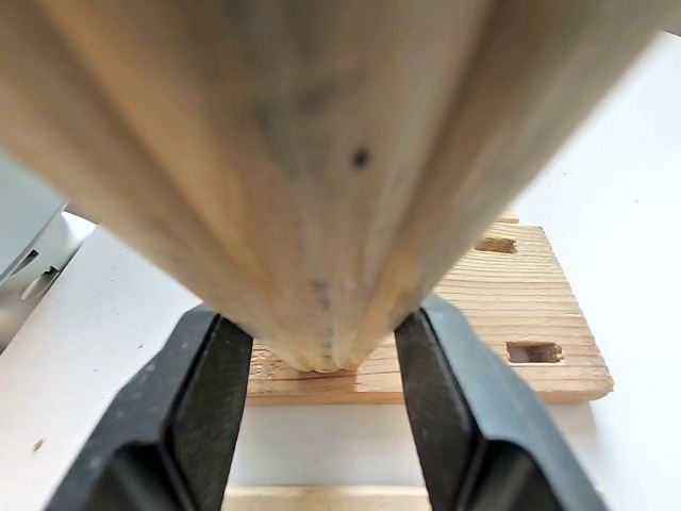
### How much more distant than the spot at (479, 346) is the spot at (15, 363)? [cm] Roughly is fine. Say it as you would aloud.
Thirteen centimetres.

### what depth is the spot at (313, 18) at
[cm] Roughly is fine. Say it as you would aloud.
Three centimetres.

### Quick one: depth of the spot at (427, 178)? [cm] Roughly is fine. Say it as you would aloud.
Five centimetres.

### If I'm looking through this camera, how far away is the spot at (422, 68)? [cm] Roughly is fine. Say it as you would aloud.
Four centimetres.

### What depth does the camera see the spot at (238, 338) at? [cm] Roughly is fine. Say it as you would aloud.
Eight centimetres.

